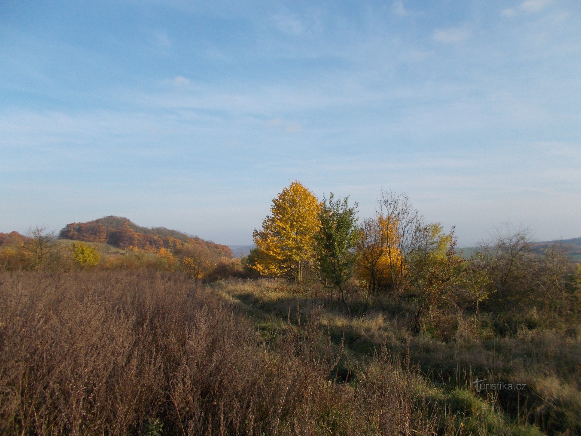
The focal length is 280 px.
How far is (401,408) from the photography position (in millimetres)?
2590

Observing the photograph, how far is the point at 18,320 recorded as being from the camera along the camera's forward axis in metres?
3.38

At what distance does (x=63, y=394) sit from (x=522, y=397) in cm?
671

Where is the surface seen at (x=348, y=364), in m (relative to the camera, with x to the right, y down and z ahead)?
(1.29, 3.24, 6.24)

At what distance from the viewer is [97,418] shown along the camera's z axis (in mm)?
2555

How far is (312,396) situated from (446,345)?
21.0ft

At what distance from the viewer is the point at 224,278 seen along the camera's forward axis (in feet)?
95.5

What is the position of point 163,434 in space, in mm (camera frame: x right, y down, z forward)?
(-1338, 2289, 2969)

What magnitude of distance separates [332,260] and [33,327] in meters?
11.4

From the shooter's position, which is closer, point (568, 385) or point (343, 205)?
point (568, 385)

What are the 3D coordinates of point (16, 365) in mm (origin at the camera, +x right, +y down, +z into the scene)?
(-2696, 1450, 2762)

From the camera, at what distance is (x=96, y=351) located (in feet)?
10.9

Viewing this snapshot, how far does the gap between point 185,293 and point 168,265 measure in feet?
110

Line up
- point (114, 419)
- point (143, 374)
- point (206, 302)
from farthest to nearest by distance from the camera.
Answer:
point (206, 302) → point (143, 374) → point (114, 419)

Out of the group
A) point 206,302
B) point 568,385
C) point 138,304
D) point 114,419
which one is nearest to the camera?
point 114,419

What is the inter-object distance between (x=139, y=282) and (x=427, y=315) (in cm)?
1301

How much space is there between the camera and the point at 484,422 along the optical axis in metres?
3.67

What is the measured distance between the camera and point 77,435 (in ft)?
7.25

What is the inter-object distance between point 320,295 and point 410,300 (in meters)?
4.76

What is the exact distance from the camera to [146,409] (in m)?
3.06

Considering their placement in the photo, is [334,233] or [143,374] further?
[334,233]

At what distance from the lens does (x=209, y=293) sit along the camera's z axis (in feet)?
39.8

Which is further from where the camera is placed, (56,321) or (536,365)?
(536,365)
